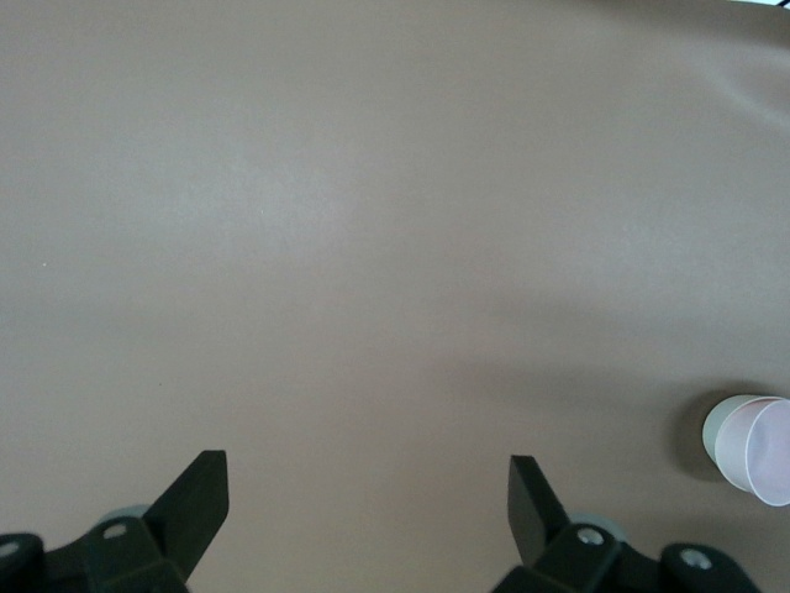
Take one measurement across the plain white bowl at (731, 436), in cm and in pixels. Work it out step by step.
Physical span ≈ 10.9 cm
Opposite edges: (746, 394), (746, 491)
Span in pixels = 491 - 394 = 97 px
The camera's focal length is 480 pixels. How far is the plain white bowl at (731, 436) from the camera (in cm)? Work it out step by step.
Distance = focal length * physical span / span in pixels = 480 * 10.9 / 97 = 53.9 cm
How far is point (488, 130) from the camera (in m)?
0.57
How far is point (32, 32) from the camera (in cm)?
57.2
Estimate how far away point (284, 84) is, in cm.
57.2
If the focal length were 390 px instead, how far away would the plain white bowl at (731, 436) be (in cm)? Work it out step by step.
Distance = focal length * physical span / span in pixels = 390 * 10.9 / 97 = 43.8 cm
